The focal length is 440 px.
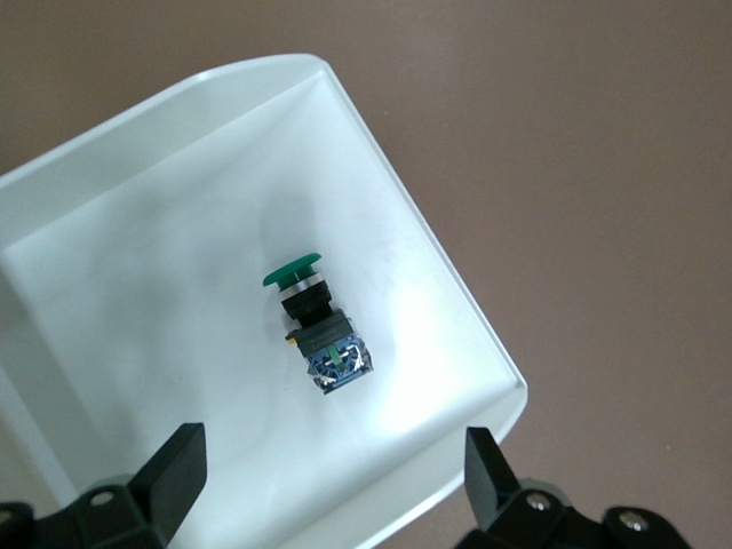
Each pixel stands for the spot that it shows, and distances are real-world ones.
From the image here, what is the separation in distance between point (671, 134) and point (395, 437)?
13.30 inches

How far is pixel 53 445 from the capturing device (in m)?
0.276

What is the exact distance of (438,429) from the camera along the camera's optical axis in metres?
0.287

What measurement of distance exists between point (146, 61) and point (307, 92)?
15.9cm

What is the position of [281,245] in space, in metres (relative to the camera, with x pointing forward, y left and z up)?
(0.293, 0.057, 0.020)

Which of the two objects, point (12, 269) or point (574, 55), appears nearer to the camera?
point (12, 269)

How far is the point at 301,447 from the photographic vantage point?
28.5 cm

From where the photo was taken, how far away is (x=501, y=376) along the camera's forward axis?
292mm

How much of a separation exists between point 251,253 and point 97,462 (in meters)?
0.163

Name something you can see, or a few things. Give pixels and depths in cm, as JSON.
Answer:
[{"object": "drawer", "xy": [458, 299], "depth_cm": 29.8}, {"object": "button", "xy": [316, 328], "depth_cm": 26.7}]

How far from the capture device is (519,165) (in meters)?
0.365

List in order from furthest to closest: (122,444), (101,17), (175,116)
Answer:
(101,17) > (122,444) > (175,116)

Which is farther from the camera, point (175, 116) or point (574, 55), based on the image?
point (574, 55)

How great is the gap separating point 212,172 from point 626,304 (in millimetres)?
338

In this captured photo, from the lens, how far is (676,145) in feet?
1.212

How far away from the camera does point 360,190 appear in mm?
299

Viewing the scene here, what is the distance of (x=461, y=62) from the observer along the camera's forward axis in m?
0.367

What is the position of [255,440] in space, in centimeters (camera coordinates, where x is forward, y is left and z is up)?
(28.3, 7.3, -10.6)
